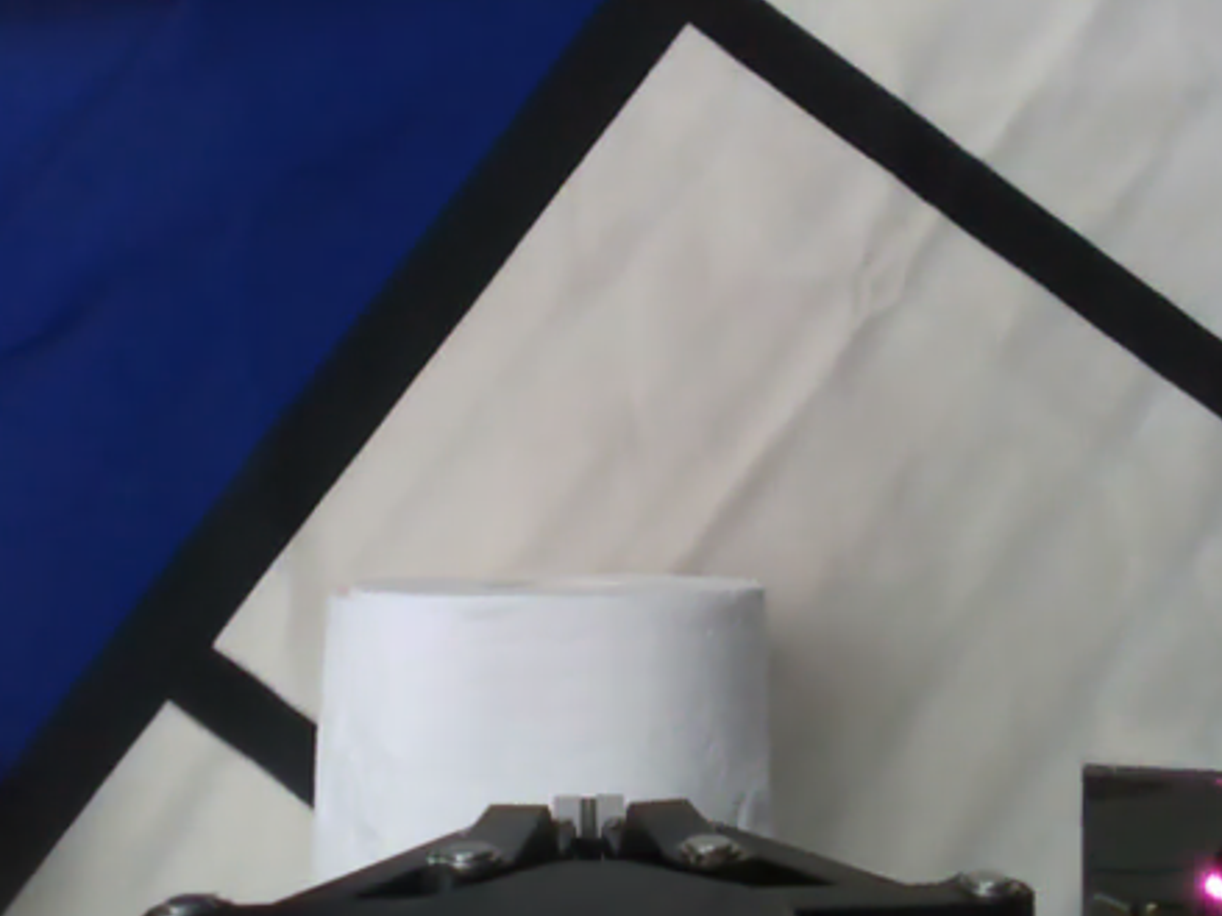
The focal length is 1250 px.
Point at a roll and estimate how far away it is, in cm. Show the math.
Pixel: (513, 691)
Opposite edges: (320, 731), (766, 720)
Span in the image = √((766 - 320)² + (731 - 720)²) = 446 px
Real span ≈ 10.9 cm
Depth = focal length · real span / span in the image = 1250 · 10.9 / 446 = 30.5 cm
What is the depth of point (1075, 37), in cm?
40.1
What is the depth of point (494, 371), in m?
0.389
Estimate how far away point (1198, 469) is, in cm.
39.8
